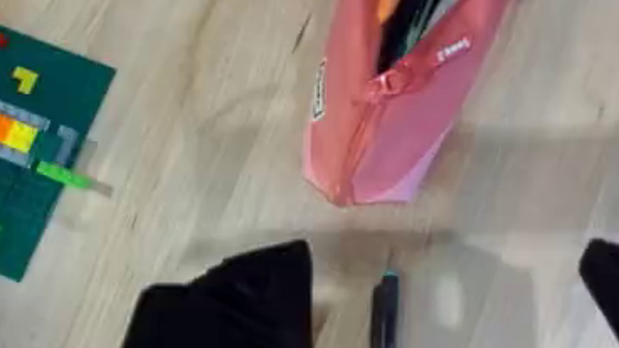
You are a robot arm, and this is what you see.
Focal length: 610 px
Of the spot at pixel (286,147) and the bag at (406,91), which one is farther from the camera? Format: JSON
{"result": "spot at pixel (286,147)"}
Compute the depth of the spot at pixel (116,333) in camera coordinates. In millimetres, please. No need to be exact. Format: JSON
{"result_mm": 402}
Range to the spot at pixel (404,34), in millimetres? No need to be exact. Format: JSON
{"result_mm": 392}
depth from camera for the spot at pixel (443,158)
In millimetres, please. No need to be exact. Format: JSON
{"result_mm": 418}
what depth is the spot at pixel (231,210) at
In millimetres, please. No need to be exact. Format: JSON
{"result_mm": 416}
